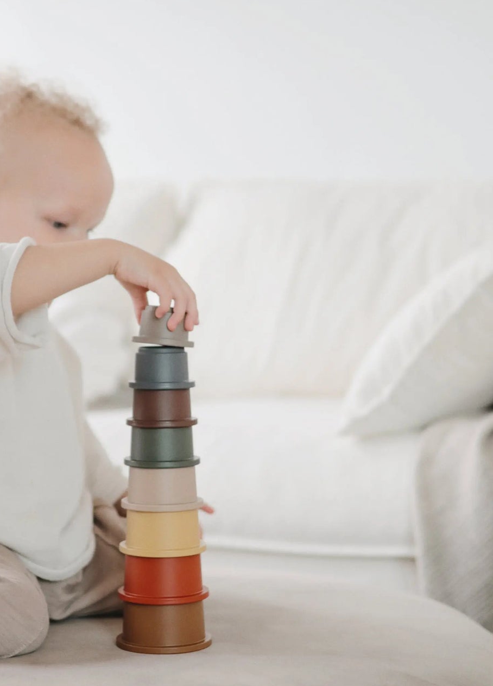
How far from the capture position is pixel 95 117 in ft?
4.82

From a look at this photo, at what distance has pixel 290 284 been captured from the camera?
8.08 ft

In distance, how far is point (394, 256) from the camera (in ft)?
7.94

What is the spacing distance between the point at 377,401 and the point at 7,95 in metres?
0.70

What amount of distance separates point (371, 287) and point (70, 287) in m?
1.30

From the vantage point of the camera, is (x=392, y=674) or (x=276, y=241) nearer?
(x=392, y=674)

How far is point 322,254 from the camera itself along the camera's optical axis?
8.13ft

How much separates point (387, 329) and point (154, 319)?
80 centimetres

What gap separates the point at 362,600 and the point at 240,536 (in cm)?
59

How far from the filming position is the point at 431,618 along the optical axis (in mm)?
1223

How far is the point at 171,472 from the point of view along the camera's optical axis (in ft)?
3.71

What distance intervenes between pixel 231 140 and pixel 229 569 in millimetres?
1854

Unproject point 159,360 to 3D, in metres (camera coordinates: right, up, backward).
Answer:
(-0.08, -0.02, -1.14)

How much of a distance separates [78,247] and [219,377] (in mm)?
1302

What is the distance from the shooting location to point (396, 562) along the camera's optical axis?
177cm

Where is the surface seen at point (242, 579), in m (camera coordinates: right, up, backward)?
(0.00, -0.26, -1.40)

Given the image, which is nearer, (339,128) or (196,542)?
(196,542)

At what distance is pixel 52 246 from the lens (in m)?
1.17

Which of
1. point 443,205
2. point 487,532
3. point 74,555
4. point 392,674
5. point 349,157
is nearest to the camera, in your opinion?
point 392,674

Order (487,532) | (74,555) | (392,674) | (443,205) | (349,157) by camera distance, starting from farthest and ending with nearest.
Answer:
(349,157) → (443,205) → (487,532) → (74,555) → (392,674)

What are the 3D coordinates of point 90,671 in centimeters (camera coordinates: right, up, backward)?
(-13, -27, -105)

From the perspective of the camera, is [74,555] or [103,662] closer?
[103,662]

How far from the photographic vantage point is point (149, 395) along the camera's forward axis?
3.73ft
